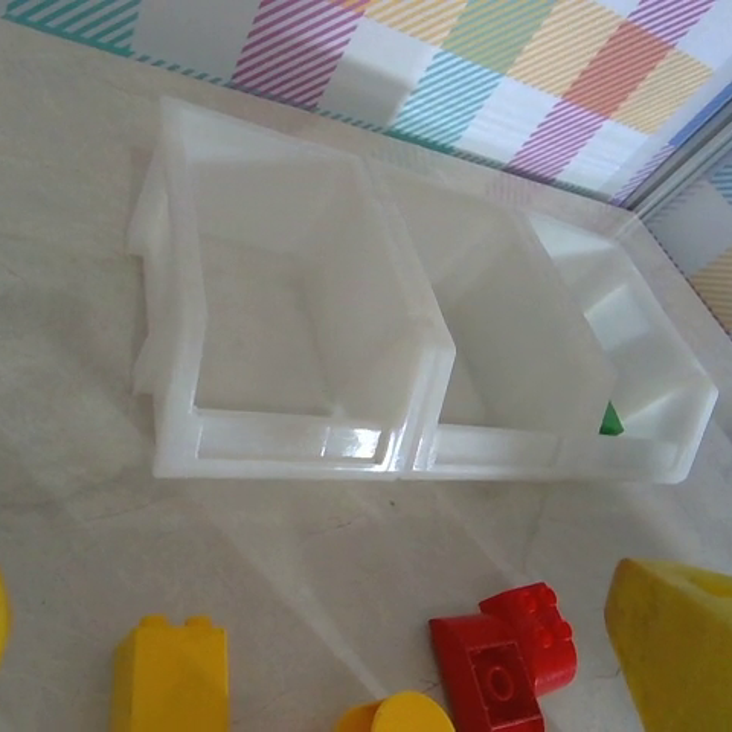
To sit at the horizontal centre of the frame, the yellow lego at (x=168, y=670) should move right.
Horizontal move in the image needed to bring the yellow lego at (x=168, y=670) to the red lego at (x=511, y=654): right.
